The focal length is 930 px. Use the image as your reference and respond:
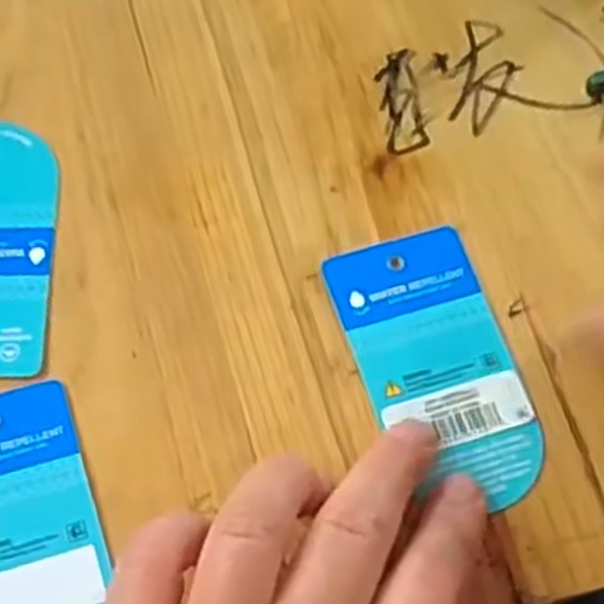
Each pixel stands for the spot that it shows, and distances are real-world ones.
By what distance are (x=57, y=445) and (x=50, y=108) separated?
0.124 metres

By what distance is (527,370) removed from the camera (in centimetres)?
29.2

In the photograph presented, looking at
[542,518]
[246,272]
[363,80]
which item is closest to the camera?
[542,518]

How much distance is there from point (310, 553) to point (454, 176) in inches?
5.93

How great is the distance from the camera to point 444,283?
305 mm

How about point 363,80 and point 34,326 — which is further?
point 363,80

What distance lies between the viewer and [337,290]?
30.3 centimetres

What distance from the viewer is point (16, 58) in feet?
1.131

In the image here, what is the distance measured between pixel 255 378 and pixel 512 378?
0.263ft

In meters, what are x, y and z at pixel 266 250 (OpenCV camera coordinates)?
(-0.012, -0.016, 0.311)

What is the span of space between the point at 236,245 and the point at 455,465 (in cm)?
10.2

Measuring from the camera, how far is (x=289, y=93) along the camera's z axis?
0.339m

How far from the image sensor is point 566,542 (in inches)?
10.57

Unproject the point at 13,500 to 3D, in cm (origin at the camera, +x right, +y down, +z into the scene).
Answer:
(-8.5, 5.8, 26.7)

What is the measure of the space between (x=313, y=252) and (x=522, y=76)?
10.3 centimetres

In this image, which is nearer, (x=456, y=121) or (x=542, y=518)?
(x=542, y=518)

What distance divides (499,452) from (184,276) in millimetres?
115

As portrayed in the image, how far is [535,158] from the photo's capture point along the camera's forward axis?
1.085 feet

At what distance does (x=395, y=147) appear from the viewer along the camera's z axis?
0.331 metres

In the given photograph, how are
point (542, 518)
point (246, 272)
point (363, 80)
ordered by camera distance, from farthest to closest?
point (363, 80) > point (246, 272) > point (542, 518)

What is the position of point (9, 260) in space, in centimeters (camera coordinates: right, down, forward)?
(-9.5, -1.3, 30.5)

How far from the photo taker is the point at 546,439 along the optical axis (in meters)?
0.283
